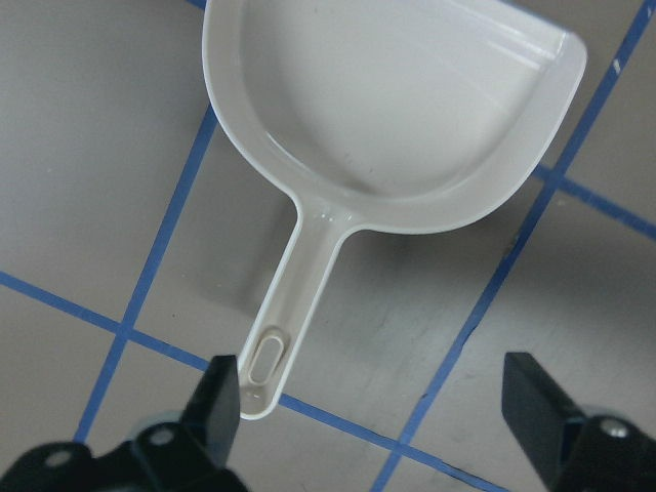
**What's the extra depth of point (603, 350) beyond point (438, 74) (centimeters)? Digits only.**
4.8

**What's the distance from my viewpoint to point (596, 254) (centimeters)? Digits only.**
35.3

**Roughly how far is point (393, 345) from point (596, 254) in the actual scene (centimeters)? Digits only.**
16.4

